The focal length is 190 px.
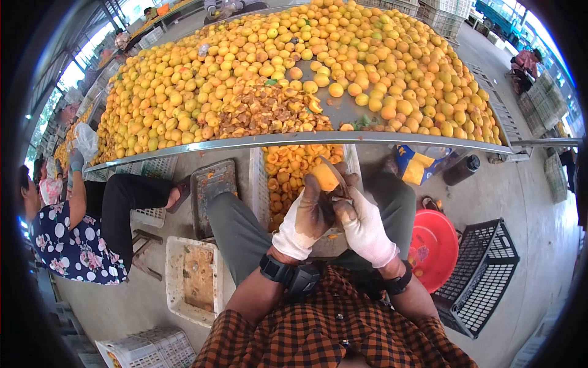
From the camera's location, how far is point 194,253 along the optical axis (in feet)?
2.72

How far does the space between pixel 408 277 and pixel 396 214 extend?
18.0 centimetres

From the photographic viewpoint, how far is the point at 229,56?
0.54 m

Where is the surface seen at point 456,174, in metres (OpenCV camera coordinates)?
(0.910, -0.054, 0.857)

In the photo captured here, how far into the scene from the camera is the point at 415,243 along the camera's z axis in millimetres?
788

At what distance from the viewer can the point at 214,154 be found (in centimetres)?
97.8

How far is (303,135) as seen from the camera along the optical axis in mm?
435

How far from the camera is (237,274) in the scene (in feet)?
1.32

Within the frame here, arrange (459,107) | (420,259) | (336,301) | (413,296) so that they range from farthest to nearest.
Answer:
1. (420,259)
2. (459,107)
3. (336,301)
4. (413,296)

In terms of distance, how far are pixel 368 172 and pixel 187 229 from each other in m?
0.99

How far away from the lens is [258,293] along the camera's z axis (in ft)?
0.86

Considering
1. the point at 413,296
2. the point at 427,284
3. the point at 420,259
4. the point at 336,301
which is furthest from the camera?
the point at 420,259

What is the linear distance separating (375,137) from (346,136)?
2.97 inches

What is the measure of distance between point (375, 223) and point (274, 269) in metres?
0.17

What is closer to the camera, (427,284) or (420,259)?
(427,284)

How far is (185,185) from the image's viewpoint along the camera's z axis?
888 millimetres

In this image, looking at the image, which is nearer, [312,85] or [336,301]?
[336,301]

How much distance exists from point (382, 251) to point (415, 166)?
699mm

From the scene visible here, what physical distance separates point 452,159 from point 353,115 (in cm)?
64.4

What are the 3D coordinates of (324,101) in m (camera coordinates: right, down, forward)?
(0.060, -0.257, 0.543)

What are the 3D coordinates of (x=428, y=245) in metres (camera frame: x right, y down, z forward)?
(0.634, 0.316, 0.770)

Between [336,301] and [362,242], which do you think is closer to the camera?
[362,242]

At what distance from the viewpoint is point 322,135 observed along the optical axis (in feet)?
1.43
